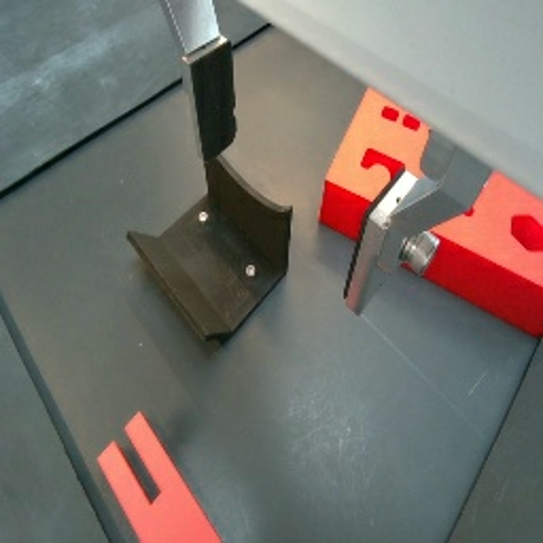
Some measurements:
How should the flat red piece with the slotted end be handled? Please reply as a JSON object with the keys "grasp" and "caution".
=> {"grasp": "Hold it by the solid body, away from the slotted end.", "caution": "Avoid bending or pressing on the two prongs."}
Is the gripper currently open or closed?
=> The gripper is open, with its two fingers held well apart.
Figure out whether pixel (259,414) or the fixture @ (215,261) is nearer the camera.
=> pixel (259,414)
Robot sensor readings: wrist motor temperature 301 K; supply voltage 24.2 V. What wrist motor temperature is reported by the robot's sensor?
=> The reported wrist motor temperature is 301 K.
Quick one: pixel (232,26) or the board @ (491,261), which is farther out from the camera?
=> pixel (232,26)
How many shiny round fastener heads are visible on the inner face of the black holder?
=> Two shiny round fastener heads are visible on the black holder.
farther from camera: pixel (399,204) or pixel (348,342)?
=> pixel (348,342)
